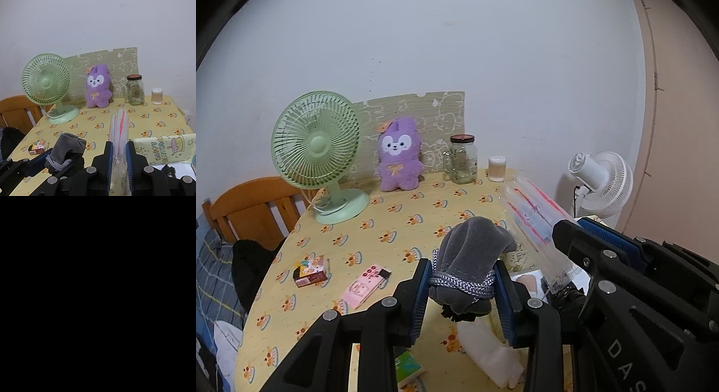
1. Give the 3D distance separating the spot at pixel 66,147 and the spot at pixel 105,77. Use inches. A rough figure will do. Tell me briefly.
Somewhere around 21 in.
2. closer one? the spot at pixel 184,180 / the spot at pixel 105,77
Tell me briefly.
The spot at pixel 184,180, by the look of it.
3. Which one is closer to the lens, the spot at pixel 66,147 or the spot at pixel 151,51, in this image? Answer in a sentence.
That would be the spot at pixel 66,147.
4. From where this photo was taken, how far away is the spot at pixel 63,110, in inches? A rough figure will do. Tell me briefly.
26 in, roughly.
5. How far away does the spot at pixel 174,52 sit from the point where this was shot, in inches? A rough figure will do. Tell me briefly.
Maybe 23 in.
6. How far away from the viewer does the spot at pixel 47,160 sit, in inches? A rough figure will do. Tell me briefly.
Close to 5 in.
